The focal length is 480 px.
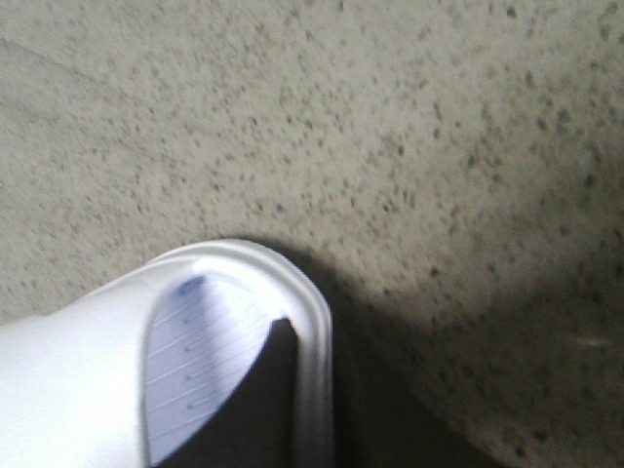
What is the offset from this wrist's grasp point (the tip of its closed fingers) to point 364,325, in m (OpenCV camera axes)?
(0.013, -0.004, 0.014)

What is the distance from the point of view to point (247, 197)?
0.539ft

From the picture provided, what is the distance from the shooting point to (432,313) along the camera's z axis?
121mm

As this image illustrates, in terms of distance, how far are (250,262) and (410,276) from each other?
42 mm

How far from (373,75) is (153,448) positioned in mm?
123

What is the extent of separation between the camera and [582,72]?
11.1cm

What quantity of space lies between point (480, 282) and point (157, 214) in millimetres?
128

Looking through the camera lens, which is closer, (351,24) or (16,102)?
(351,24)

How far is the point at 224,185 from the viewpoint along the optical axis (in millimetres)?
171

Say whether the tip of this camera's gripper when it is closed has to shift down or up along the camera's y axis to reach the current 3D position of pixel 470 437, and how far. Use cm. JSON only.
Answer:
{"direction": "down", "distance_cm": 1.8}

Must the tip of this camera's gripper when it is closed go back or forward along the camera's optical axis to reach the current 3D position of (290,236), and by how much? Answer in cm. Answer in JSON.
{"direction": "forward", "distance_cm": 3.4}

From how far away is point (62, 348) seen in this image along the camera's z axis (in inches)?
6.71

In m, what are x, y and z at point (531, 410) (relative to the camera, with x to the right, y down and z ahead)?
(0.047, 0.041, 0.105)

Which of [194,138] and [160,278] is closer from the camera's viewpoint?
[160,278]

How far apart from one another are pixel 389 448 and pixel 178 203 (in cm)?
14.1

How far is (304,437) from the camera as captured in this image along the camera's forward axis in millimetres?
68

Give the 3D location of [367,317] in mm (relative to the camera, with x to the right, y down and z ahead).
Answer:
(14, 26, 131)

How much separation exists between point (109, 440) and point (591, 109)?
0.157 meters

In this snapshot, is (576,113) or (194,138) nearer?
(576,113)

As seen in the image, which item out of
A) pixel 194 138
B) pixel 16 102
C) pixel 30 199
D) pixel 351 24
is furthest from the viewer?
pixel 16 102

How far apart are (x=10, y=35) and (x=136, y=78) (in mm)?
150

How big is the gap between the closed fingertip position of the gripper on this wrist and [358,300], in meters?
0.022

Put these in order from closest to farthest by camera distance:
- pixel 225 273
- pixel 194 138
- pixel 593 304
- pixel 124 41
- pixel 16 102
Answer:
pixel 593 304 < pixel 225 273 < pixel 194 138 < pixel 124 41 < pixel 16 102

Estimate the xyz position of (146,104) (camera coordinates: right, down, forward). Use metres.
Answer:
(-0.072, -0.051, 0.206)

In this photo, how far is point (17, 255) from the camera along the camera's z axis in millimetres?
250

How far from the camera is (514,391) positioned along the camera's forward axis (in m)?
0.108

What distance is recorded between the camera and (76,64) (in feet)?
0.806
